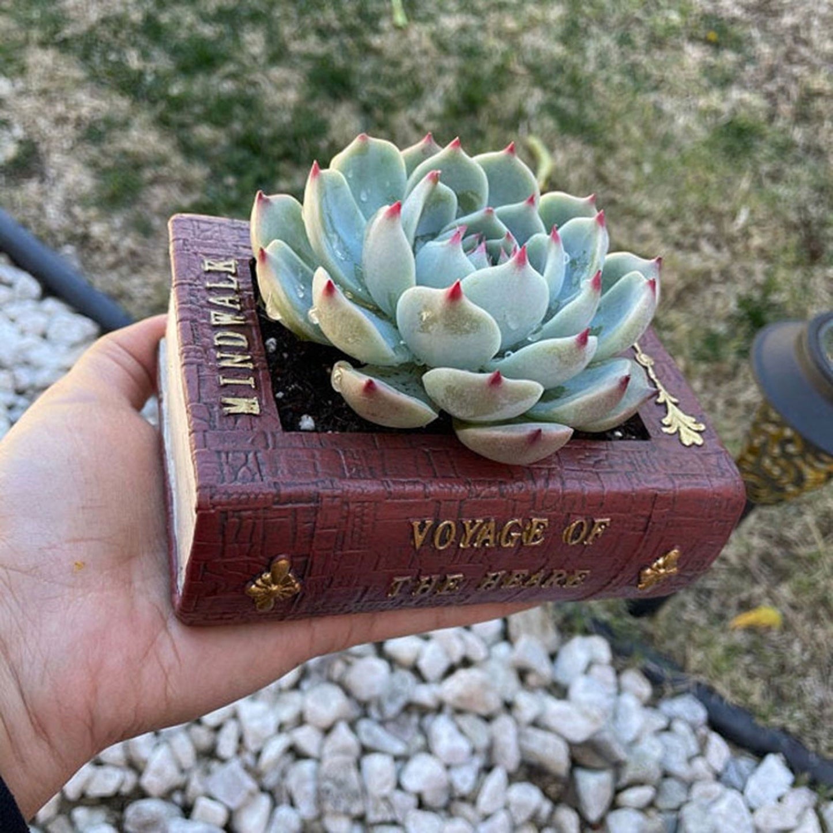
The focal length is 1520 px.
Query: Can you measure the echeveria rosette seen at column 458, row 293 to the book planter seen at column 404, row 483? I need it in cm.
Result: 5.1 centimetres
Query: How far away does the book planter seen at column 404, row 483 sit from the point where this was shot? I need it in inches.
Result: 14.7 inches
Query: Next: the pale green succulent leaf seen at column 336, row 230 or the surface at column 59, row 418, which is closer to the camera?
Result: the pale green succulent leaf seen at column 336, row 230
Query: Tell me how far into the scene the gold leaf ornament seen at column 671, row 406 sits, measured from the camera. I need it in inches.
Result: 16.9 inches
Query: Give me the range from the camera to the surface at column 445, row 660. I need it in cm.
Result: 54.1 centimetres
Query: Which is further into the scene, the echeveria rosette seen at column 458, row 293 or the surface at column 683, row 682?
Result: the surface at column 683, row 682
